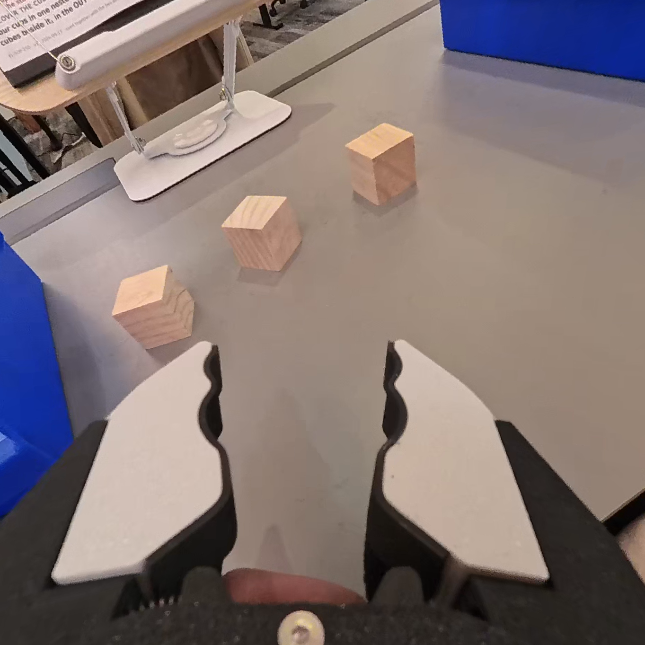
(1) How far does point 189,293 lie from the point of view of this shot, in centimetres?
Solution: 31.6 cm
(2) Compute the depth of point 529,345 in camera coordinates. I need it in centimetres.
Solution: 20.6 cm
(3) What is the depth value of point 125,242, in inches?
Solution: 16.1 in
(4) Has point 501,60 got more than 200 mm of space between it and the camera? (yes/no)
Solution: yes
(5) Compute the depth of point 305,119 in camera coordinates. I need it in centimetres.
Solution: 48.4 cm
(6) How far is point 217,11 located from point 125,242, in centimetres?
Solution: 23.0 cm
